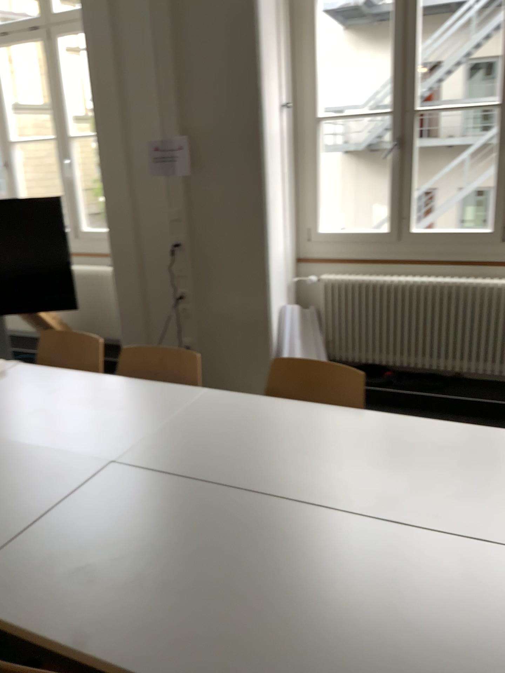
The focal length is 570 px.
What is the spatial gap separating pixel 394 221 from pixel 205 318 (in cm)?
141

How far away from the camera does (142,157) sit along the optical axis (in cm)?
362

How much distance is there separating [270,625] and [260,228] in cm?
272

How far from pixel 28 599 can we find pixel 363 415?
1.17 m

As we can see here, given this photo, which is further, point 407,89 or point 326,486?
point 407,89

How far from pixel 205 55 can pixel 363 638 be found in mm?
3162

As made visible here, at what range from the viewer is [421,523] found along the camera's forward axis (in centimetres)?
137

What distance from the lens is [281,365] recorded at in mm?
2336

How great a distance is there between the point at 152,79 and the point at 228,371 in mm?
1884

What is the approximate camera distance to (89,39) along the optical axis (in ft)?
11.6

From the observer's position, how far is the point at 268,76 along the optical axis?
346 cm

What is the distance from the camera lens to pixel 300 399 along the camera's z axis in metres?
2.26

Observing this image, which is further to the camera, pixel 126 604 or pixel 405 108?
pixel 405 108

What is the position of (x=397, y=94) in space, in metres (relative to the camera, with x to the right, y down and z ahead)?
(0.89, -1.43, 3.45)

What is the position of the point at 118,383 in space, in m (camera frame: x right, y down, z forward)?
(-0.55, 0.23, 2.35)

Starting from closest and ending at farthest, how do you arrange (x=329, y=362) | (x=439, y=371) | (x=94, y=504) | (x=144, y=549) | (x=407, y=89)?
(x=144, y=549), (x=94, y=504), (x=329, y=362), (x=407, y=89), (x=439, y=371)

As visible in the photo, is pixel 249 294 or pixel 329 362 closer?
pixel 329 362

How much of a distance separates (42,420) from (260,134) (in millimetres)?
2181

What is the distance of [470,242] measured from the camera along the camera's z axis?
358 cm

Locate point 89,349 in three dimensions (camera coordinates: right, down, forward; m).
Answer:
(-0.78, 0.10, 2.71)

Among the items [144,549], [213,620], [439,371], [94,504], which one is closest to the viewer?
[213,620]

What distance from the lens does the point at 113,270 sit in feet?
13.0

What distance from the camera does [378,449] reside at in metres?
1.71
